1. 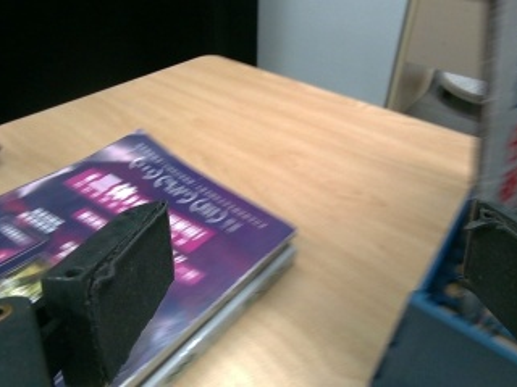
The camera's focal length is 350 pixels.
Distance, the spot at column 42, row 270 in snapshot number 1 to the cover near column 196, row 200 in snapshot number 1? 10.6 cm
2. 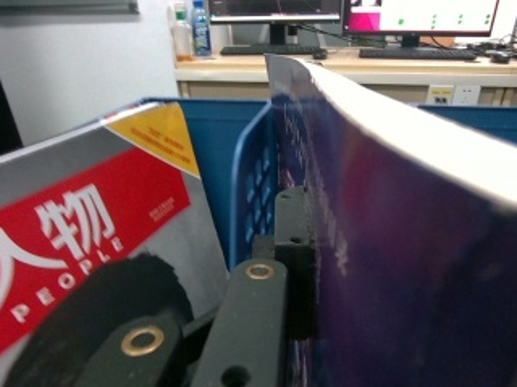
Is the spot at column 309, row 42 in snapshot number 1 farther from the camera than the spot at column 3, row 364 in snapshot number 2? yes
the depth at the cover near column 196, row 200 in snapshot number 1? 27.5 cm
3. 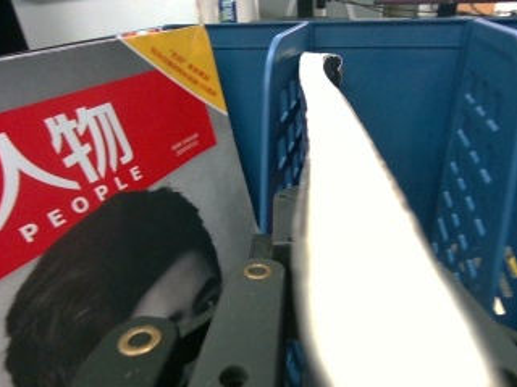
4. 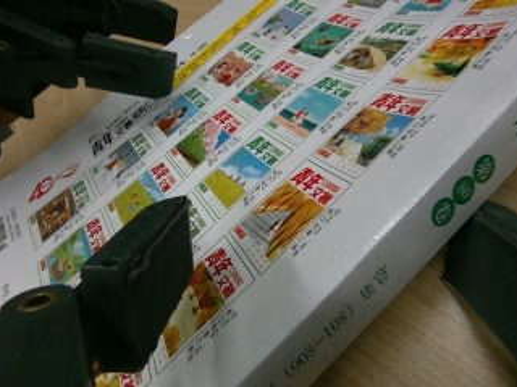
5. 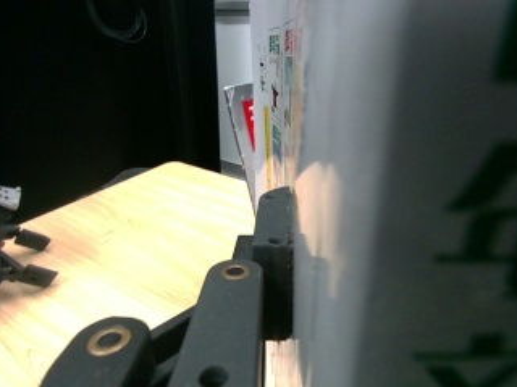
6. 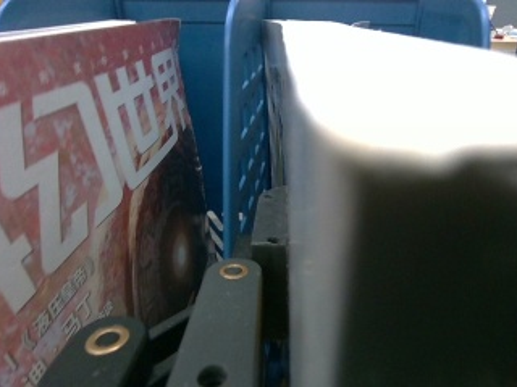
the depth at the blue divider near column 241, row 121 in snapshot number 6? 13.0 cm
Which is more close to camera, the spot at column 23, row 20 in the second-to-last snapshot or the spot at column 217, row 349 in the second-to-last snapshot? the spot at column 217, row 349 in the second-to-last snapshot
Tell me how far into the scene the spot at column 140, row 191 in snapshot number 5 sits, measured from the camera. 73.7 cm
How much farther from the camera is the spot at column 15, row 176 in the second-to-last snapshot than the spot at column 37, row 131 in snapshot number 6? 142.8 cm
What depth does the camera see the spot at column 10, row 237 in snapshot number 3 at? 12.5 cm
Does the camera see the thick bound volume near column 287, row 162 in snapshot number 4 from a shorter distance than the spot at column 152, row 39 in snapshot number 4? yes
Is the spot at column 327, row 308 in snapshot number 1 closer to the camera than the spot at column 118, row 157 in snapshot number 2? no
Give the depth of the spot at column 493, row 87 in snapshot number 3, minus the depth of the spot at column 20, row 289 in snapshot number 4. -2.4 cm
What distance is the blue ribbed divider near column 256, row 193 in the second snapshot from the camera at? 18.2 cm
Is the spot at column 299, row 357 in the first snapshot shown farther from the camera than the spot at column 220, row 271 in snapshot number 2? no
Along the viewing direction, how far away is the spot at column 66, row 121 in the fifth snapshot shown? 159.6 cm
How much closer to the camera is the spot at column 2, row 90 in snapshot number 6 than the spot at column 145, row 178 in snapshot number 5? 71.5 cm
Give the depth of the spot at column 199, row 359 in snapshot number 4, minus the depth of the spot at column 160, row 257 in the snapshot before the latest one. -45.7 cm
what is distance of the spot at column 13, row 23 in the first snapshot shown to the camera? 120.6 cm
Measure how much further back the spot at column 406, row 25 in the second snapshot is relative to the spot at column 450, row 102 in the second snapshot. 22.9 cm
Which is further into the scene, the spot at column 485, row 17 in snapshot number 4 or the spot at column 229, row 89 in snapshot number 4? the spot at column 229, row 89 in snapshot number 4
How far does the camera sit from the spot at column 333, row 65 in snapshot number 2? 123.6 cm
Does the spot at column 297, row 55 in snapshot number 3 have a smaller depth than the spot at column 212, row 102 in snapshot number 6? yes
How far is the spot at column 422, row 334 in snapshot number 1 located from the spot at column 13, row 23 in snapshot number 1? 150.1 cm
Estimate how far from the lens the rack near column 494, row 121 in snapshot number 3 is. 12.6 cm
